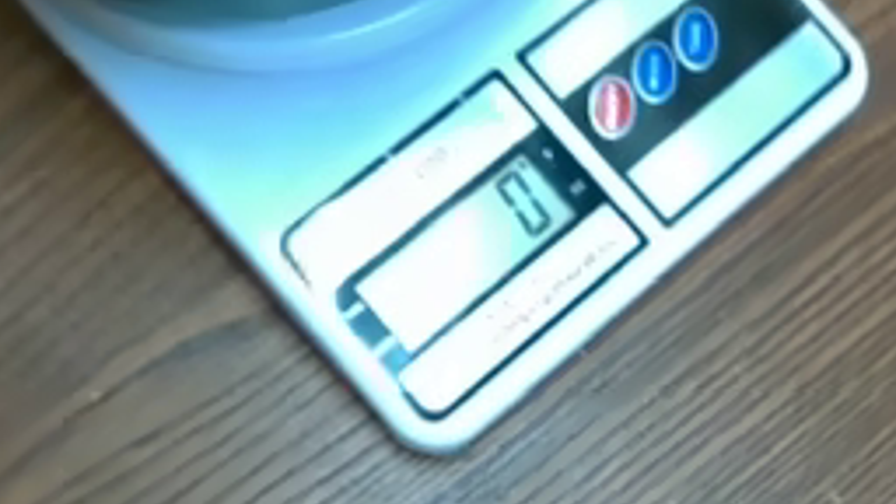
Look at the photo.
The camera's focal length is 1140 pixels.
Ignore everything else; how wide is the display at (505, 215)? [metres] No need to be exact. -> roughly 0.02 metres
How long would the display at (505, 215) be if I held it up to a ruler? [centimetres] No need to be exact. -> close to 5 centimetres
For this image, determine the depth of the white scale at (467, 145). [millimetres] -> Close to 266 millimetres.
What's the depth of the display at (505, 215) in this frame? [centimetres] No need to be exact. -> About 26 centimetres.
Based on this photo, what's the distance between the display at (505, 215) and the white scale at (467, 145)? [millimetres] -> Looks like 19 millimetres.
